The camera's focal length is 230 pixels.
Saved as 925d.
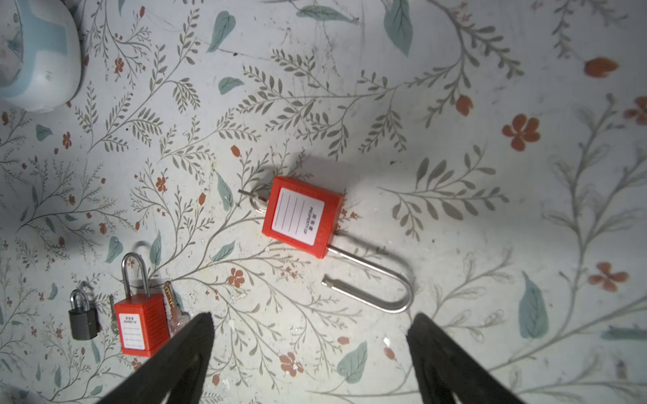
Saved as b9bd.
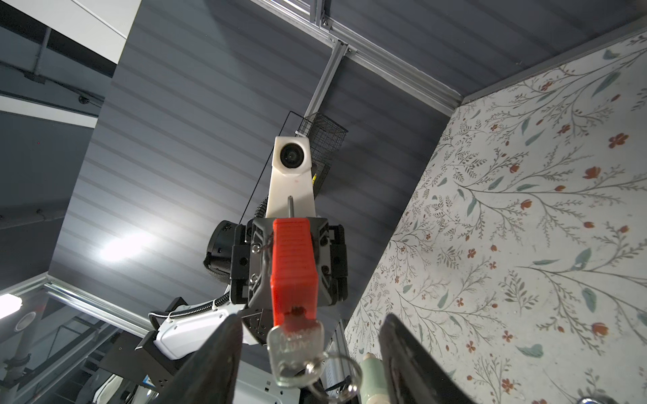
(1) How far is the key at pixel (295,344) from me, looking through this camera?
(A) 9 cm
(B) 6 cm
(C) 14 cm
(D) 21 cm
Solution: (A)
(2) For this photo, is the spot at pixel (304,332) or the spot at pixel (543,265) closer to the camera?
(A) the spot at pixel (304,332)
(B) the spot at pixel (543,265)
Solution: (A)
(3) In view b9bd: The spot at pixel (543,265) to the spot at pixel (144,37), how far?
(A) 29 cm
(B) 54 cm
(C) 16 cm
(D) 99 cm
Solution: (D)
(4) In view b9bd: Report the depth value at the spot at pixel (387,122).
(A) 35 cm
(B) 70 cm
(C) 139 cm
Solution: (B)
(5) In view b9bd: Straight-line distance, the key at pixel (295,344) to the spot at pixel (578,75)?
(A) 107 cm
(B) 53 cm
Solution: (B)
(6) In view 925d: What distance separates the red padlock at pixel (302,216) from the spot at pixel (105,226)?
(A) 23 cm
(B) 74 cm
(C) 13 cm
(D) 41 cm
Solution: (A)
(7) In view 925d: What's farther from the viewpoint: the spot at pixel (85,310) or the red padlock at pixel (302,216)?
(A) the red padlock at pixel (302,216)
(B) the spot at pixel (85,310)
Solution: (B)
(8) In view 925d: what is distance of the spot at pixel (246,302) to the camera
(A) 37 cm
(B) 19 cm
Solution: (B)
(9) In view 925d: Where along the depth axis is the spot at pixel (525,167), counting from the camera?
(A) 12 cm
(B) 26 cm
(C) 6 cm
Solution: (A)
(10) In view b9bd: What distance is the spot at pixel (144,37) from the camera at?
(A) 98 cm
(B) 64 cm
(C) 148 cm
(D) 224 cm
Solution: (B)
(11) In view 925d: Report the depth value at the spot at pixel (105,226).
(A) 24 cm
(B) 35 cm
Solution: (A)
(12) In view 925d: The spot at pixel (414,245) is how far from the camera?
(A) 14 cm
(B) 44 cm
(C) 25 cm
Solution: (A)
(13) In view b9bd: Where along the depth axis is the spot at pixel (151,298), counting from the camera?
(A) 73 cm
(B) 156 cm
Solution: (A)
